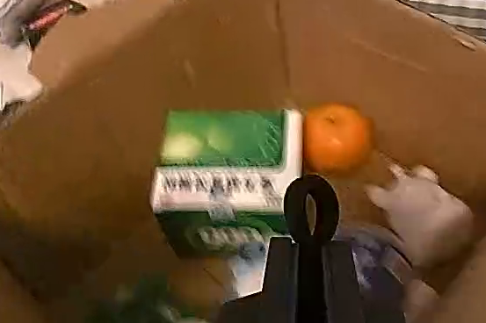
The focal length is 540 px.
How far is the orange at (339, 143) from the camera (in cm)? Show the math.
Physical size ≈ 5.4 cm
Endpoints: (338, 102), (340, 175)
Size in pixels = √((340 - 338)² + (175 - 102)²) = 73 px
Depth = focal length · physical size / size in pixels = 540 · 5.4 / 73 = 39.9 cm
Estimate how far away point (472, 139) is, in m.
0.34
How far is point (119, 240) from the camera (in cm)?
38.4
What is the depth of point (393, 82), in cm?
36.7
